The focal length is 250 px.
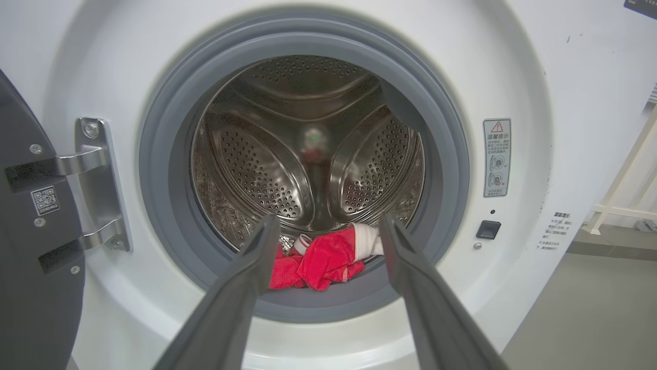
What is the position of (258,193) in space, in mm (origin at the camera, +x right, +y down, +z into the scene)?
(-185, -13, 644)

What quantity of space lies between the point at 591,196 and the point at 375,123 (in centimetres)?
39.6

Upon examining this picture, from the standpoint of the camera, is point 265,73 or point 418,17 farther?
point 265,73

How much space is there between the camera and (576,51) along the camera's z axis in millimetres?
191

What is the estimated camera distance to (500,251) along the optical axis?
0.287m

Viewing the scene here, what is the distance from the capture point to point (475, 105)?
223 mm

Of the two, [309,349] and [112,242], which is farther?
[309,349]

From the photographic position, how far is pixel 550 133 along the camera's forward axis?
0.719 ft

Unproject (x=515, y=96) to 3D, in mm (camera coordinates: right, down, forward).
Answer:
(165, -92, 218)

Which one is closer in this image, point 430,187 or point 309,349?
point 430,187

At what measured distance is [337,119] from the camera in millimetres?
565

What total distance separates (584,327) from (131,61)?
51.45 inches

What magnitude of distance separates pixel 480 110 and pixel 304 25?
169 millimetres

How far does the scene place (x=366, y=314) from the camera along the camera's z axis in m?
0.327

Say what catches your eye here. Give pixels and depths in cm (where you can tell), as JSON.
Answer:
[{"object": "door", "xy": [31, 288]}, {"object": "clothes", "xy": [318, 259], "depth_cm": 35.4}]

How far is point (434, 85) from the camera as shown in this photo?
213 mm

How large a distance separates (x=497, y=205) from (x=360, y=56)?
20.7 centimetres

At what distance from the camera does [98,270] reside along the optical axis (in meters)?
0.264
